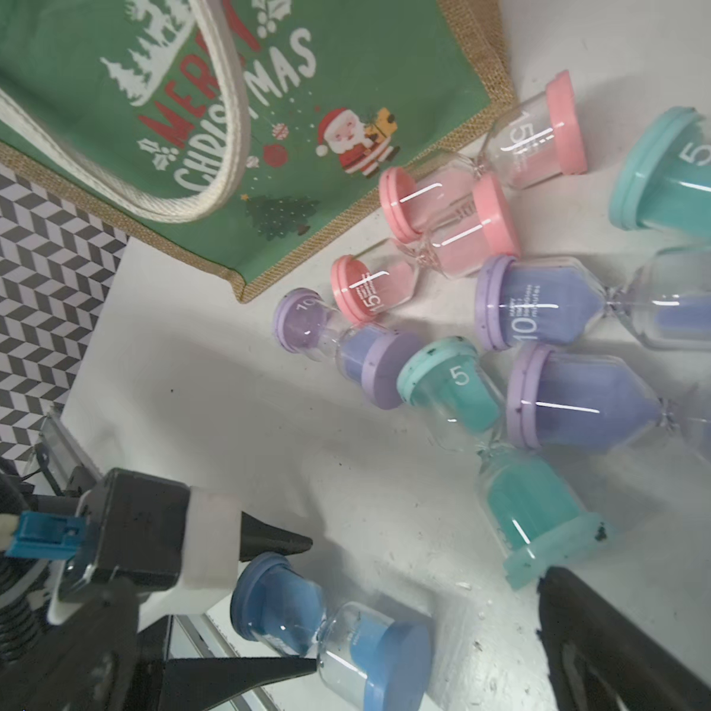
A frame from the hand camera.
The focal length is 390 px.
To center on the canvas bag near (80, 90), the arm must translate left.
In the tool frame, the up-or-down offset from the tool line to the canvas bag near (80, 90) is 5 in up.
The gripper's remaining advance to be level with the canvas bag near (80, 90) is 7 in.
